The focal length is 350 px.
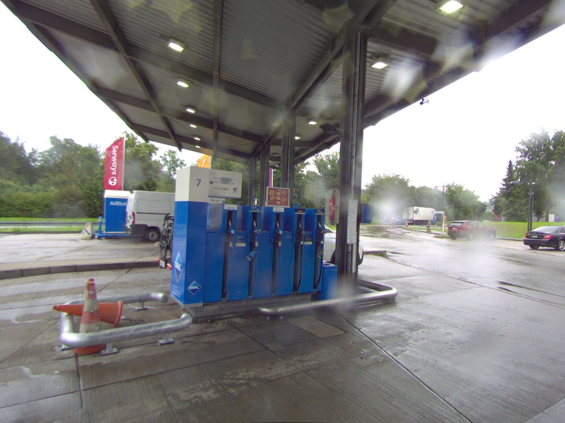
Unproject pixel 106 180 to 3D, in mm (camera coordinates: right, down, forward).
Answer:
(-12854, -2168, 25706)

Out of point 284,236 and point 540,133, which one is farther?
point 540,133

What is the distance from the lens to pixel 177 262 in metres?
4.74

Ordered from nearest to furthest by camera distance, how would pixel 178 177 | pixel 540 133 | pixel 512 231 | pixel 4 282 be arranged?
pixel 178 177, pixel 4 282, pixel 512 231, pixel 540 133

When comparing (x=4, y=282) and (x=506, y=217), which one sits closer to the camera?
(x=4, y=282)

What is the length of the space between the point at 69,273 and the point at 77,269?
34cm

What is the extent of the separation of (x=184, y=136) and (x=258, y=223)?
56.7 feet

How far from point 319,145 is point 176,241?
52.4 ft

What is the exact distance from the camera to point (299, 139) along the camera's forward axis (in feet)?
63.1

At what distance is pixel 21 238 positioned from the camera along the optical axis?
1609 cm

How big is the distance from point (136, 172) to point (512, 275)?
4042 cm

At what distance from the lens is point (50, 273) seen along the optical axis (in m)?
7.75

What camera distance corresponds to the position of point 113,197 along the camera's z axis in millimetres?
18893

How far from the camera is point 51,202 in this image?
127ft

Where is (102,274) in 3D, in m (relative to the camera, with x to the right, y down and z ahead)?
(-4.03, 1.36, 7.84)

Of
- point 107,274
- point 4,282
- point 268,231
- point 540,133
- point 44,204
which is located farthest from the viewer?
point 540,133

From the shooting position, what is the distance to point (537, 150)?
4841 cm

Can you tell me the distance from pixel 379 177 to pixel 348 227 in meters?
74.0

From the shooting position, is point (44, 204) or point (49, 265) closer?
point (49, 265)

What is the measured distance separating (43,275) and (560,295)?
10559 millimetres

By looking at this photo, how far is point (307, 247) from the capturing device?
564 cm

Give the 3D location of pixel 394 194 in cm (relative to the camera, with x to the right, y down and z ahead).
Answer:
(2413, -364, 7454)

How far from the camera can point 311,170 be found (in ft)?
217
